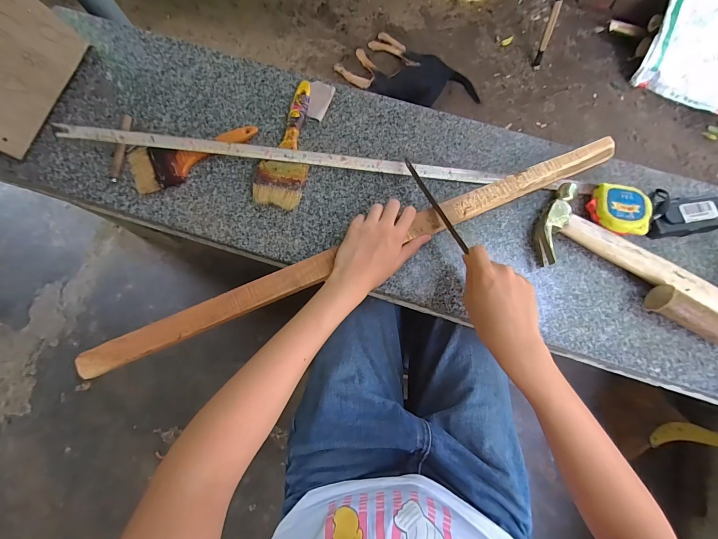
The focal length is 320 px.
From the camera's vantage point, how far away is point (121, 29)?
0.525m

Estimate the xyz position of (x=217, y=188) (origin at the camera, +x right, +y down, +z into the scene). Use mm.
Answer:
(-208, -119, 465)

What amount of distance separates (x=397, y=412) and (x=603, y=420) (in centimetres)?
90.3

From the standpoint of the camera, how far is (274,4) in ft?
5.680

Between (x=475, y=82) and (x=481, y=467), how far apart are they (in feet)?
5.888

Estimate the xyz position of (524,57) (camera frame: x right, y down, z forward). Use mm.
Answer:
(904, -1152, 1720)

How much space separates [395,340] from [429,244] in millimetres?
180

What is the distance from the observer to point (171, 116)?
49.0 centimetres

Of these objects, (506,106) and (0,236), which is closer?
(0,236)

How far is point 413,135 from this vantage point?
484 mm

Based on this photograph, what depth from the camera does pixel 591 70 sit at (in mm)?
1687

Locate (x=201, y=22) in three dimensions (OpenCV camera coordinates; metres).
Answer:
(-0.880, -1.382, 1.767)

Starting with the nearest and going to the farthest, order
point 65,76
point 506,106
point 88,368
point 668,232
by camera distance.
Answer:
point 88,368 < point 668,232 < point 65,76 < point 506,106

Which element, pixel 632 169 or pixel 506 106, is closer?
pixel 632 169

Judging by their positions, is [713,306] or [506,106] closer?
[713,306]

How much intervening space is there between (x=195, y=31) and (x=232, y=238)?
1961 millimetres

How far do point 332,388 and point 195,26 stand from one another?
2200mm

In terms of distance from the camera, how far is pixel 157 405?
989 millimetres

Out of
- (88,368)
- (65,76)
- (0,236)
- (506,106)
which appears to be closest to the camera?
(88,368)

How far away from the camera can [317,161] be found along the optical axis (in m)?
0.458

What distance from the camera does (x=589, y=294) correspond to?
0.434 metres

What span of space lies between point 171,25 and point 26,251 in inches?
59.23

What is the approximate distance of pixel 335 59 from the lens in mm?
1681
